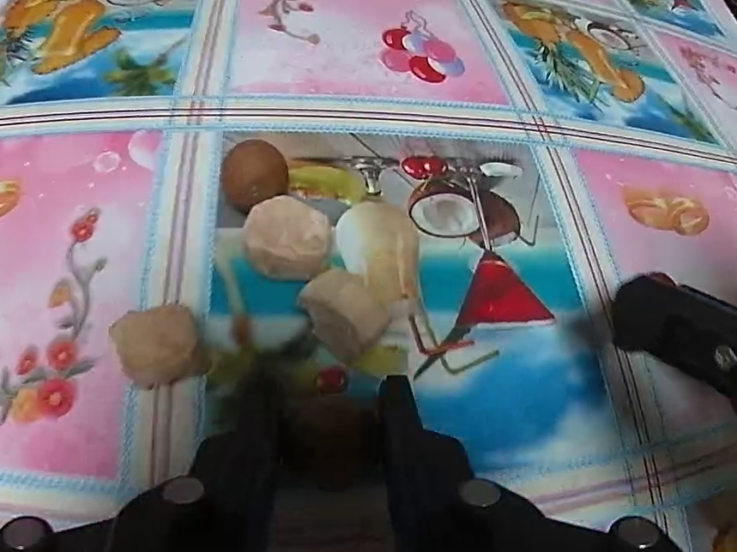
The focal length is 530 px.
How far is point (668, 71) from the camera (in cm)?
27.2
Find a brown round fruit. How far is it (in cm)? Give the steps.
Position in the image: (253, 166)
Endpoints: (221, 187), (283, 157)
Size in pixels = √((283 - 221)² + (187 - 157)²) = 69 px
Actual size ≈ 2.1 cm
Depth = focal length · actual size / size in pixels = 530 · 2.1 / 69 = 16.1 cm
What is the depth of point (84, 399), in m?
0.131
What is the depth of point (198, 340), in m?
0.131
